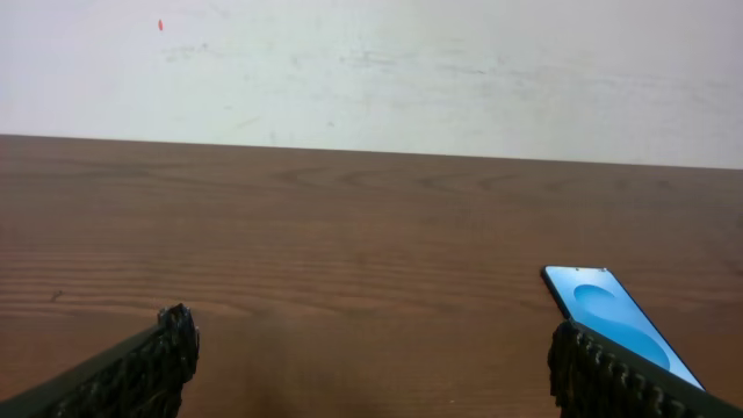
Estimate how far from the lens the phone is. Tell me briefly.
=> From the lens, the phone is about 14.3 inches away.
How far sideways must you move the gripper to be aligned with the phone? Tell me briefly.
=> To be in line with the phone, the fingertips should slide 8.2 inches right.
